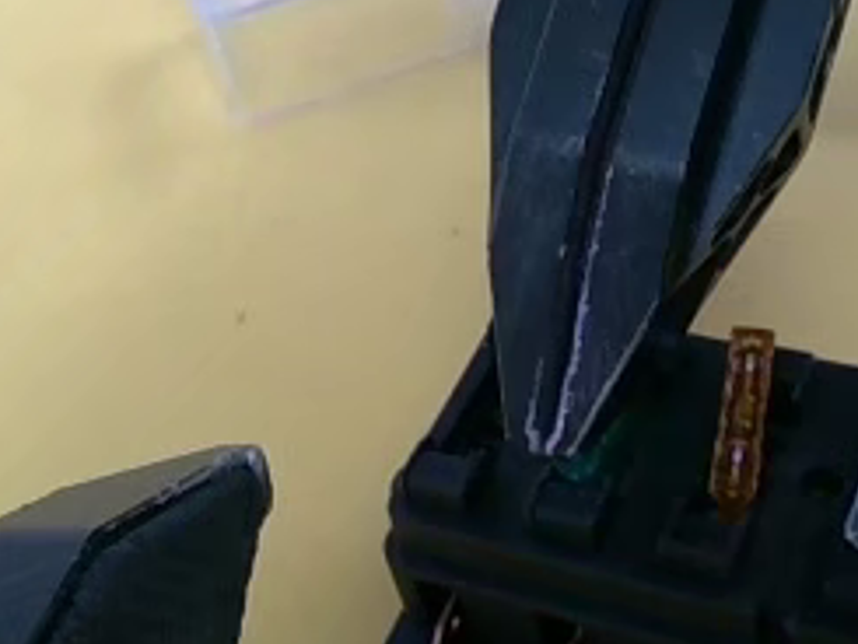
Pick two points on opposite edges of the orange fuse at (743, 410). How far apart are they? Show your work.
True size: about 2.1 cm
Edge pixels: (729, 520), (755, 329)
Size in the image = sqrt((755 - 729)^2 + (520 - 329)^2) = 193 px
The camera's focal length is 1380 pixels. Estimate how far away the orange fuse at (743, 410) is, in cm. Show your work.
Depth = focal length * true size / size in the image = 1380 * 2.1 / 193 = 15.0 cm
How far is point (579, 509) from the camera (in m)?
0.147
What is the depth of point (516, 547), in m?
0.149
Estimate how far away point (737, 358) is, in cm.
15.0
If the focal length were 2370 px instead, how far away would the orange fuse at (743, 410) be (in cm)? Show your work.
Depth = focal length * true size / size in the image = 2370 * 2.1 / 193 = 25.8 cm
